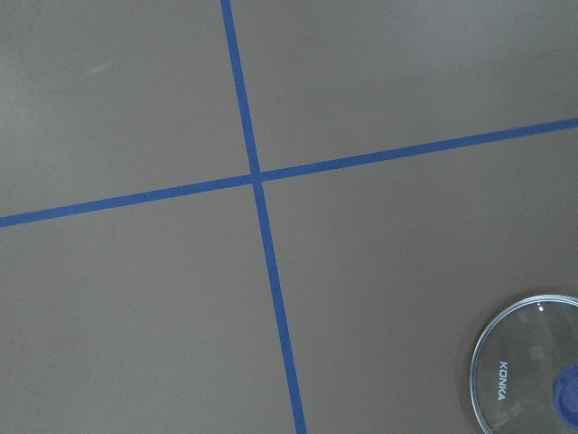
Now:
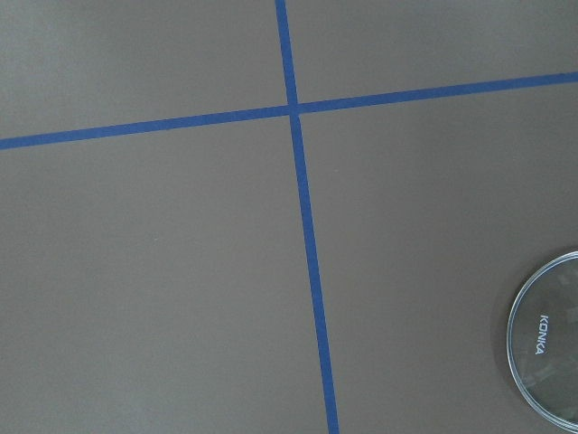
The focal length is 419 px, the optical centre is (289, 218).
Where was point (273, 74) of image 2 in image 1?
[235, 146]
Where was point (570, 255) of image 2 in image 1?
[527, 300]
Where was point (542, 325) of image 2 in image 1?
[502, 372]
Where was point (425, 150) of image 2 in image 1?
[382, 209]
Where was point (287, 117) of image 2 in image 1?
[251, 186]
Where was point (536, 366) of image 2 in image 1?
[500, 410]
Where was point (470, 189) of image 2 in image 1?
[427, 243]
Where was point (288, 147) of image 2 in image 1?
[253, 214]
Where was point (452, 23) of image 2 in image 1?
[400, 90]
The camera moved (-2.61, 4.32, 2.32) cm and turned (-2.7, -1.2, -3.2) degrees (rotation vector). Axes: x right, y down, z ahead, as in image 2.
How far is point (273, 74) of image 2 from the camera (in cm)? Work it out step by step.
In image 1: (235, 146)
Lens distortion: small
Without the rotation = (235, 146) rotated by (2.7, 1.2, 3.2) degrees = (248, 123)
Shift in y = 123 − 74 = 49 px
Pixels from centre = 123 − 218 = -95 px
Depth = (focal length × move down − pixels from centre × move ahead) ÷ shift = (419 × 4.32 − (-95) × 2.32) ÷ 49 = (1810.08 − (-220.4)) ÷ 49 = 2030.48 ÷ 49 = 41.4 cm
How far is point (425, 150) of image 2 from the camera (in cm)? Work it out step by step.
In image 1: (382, 209)
Lens distortion: small
Without the rotation = (382, 209) rotated by (2.7, 1.2, 3.2) degrees = (392, 195)
Shift in y = 195 − 150 = 45 px
Pixels from centre = 195 − 218 = -23 px
Depth = (focal length × move down − pixels from centre × move ahead) ÷ shift = (419 × 4.32 − (-23) × 2.32) ÷ 45 = (1810.08 − (-53.36)) ÷ 45 = 1863.44 ÷ 45 = 41.4 cm
